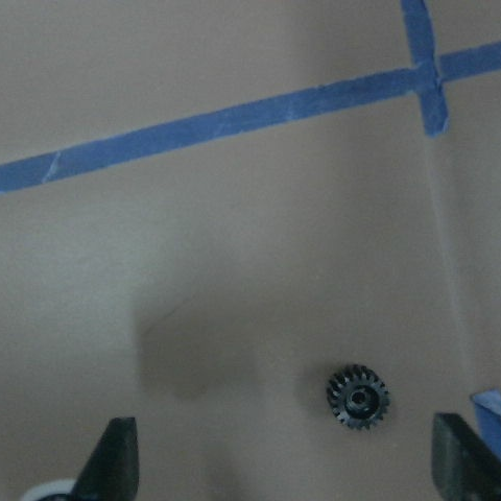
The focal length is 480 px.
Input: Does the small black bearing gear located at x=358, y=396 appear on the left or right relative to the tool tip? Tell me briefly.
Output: The small black bearing gear located at x=358, y=396? right.
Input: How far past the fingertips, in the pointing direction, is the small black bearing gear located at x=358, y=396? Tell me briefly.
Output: Looks like 2.1 cm.
